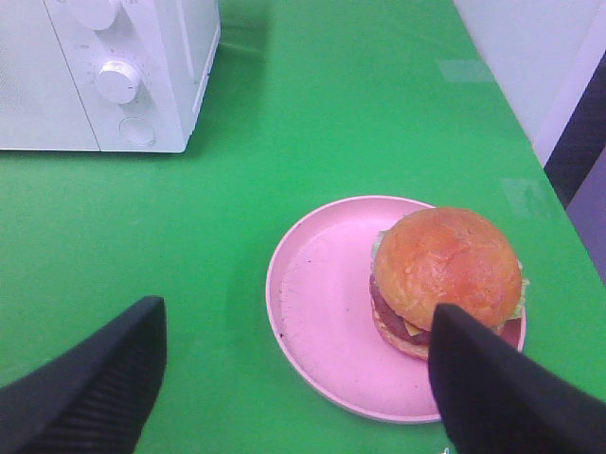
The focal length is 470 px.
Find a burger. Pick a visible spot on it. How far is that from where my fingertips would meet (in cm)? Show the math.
Where the fingertips would meet: at (304, 333), depth: about 12.0 cm
Burger: at (446, 275), depth: about 31.6 cm
Ahead = object depth - fingertip depth = 31.6 - 12.0 = 19.6 cm
Right of the fingertips: about 9.5 cm
Down from the fingertips: about 1.2 cm
Straight-line distance = sqrt(ahead^2 + right^2 + down^2) = sqrt(19.6^2 + 9.5^2 + 1.2^2) = 21.8 cm
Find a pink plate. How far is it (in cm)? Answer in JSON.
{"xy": [322, 302], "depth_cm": 40.7}
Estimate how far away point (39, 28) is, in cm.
41.0
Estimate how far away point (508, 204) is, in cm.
49.2
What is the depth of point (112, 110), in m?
0.473
